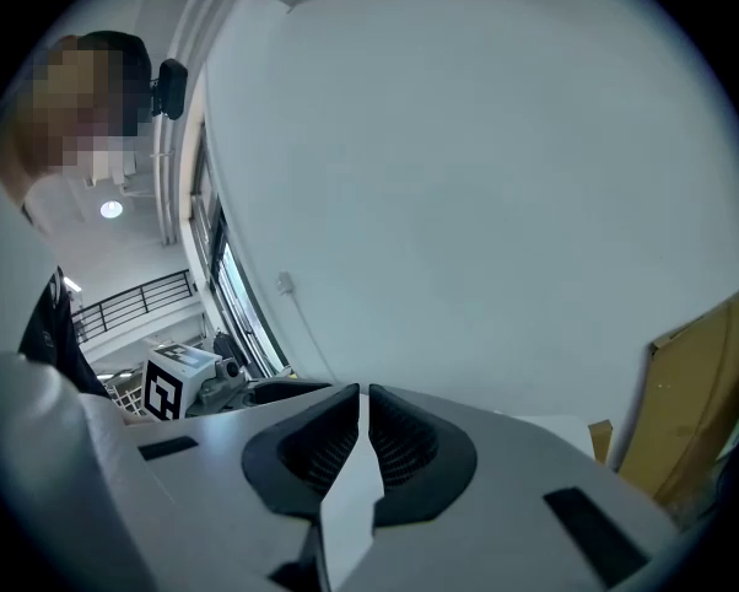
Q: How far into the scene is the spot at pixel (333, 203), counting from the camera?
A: 49.7cm.
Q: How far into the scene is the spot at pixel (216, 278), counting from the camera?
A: 280.5cm.
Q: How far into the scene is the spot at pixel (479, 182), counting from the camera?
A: 29.0cm.
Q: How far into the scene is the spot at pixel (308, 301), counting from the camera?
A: 71.8cm.
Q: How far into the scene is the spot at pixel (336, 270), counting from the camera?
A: 57.5cm.
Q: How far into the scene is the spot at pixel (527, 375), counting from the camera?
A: 33.5cm.
